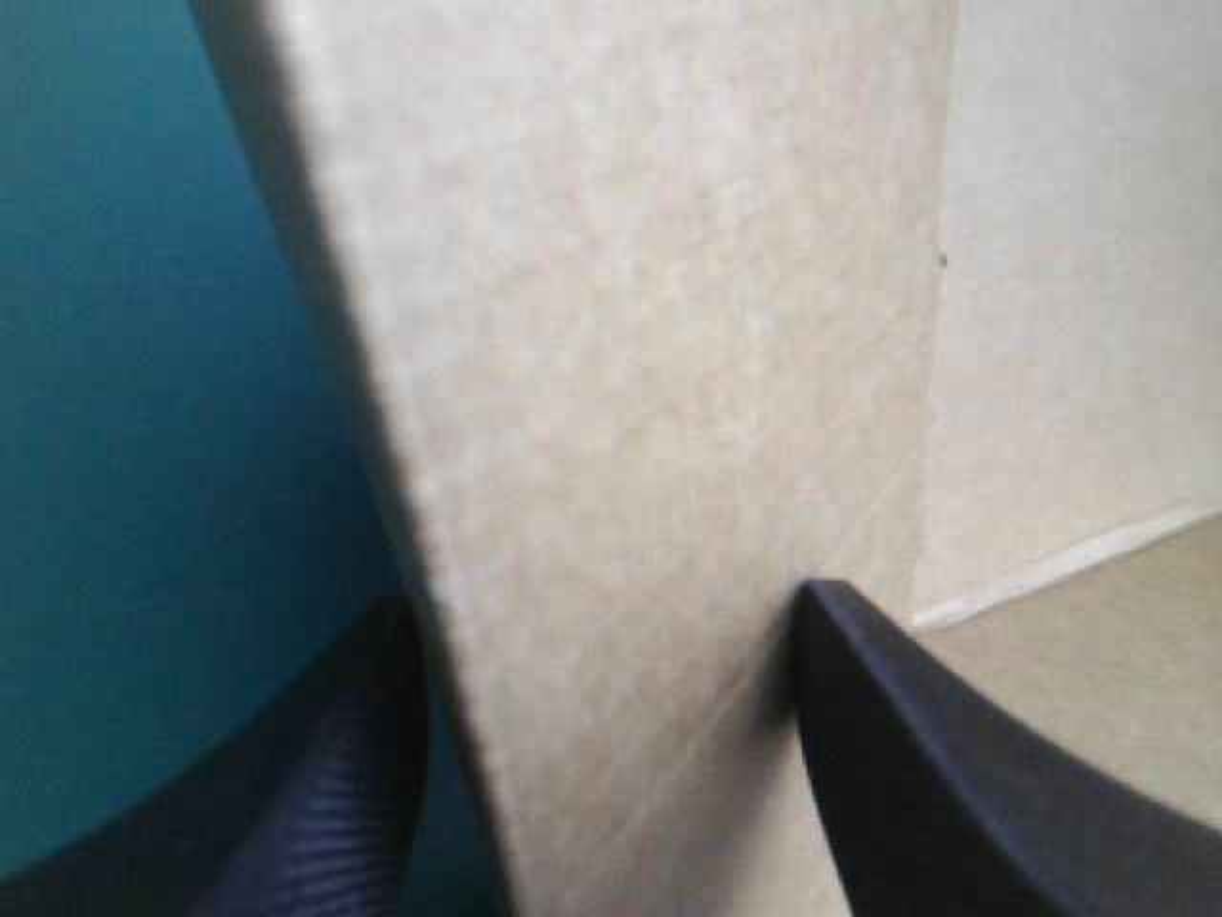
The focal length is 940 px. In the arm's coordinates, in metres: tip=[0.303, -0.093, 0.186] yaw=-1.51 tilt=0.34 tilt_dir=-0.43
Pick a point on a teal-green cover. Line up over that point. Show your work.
Teal-green cover: pixel (170, 421)
Going straight down, the gripper lands at: (615, 659)
Gap right in the picture ≈ -0.082 m
Gap up in the picture ≈ 0.026 m
Picture right, in the arm's axes = (cos(yaw), sin(yaw)) = (cos(-1.51), sin(-1.51)) = (0.061, -0.998)
Picture up, in the arm's axes = (-sin(yaw), cos(yaw)) = (0.998, 0.061)
Move = gap right × picture right + gap up × picture up = -0.082 × (0.061, -0.998) + 0.026 × (0.998, 0.061) = (0.021, 0.083) m
New position = tip + move = (0.303, -0.093) + (0.021, 0.083) = (0.324, -0.010) m
Distance to move = √(0.021² + 0.083²) = 0.086 m
Lined up to begin with (within 0.02 m)? 0.086 ≥ 0.02, so no
